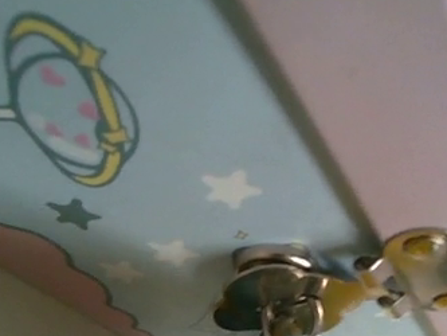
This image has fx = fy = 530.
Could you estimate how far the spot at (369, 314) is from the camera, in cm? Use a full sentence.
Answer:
Looking through the camera, the spot at (369, 314) is about 8.3 cm away.
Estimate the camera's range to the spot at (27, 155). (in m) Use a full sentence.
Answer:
The distance between the lens and the spot at (27, 155) is 0.063 m.
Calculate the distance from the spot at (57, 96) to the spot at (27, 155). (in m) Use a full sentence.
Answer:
In the real scene, the spot at (57, 96) and the spot at (27, 155) are separated by 0.012 m, point to point.
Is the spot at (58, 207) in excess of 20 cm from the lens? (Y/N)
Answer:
N
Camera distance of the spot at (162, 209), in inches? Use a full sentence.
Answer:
The spot at (162, 209) appears at a camera distance of 2.7 in.
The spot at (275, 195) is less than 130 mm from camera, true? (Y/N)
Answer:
Y
